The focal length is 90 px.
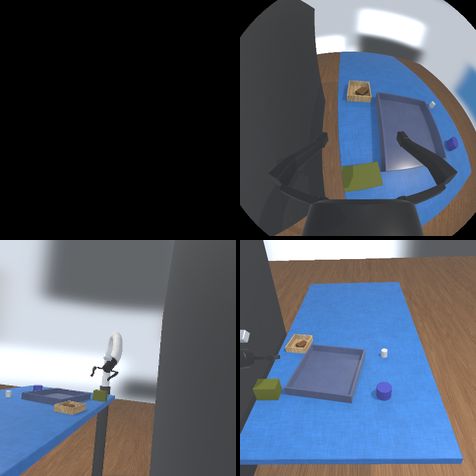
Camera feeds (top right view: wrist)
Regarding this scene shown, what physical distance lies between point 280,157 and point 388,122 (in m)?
0.444

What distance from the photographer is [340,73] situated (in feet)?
1.525

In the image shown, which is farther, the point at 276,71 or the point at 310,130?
the point at 310,130

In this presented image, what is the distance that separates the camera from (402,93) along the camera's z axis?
15.86 inches

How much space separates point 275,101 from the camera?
0.266m

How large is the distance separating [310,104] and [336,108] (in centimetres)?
59.0

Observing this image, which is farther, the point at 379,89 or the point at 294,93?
the point at 294,93

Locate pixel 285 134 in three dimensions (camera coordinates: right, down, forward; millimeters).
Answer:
(-340, 72, 326)

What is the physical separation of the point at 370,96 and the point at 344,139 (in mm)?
177

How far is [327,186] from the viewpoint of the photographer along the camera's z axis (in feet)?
2.283

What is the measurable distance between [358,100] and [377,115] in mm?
87

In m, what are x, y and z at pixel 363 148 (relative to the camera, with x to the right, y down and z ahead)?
(0.015, 0.082, 0.232)

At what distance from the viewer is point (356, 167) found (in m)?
0.154

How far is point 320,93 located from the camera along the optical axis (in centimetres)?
106.2

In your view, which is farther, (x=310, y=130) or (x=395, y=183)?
(x=310, y=130)

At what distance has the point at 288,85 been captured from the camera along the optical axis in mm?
361

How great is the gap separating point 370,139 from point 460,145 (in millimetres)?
505

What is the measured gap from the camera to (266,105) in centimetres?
21.0

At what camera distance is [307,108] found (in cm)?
64.8

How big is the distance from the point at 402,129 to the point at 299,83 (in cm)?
63.9

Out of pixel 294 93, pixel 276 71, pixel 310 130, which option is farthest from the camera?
pixel 310 130

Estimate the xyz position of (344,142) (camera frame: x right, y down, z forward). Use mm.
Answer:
(-37, 67, 238)

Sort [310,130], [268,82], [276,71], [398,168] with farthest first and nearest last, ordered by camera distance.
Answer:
[310,130], [276,71], [268,82], [398,168]
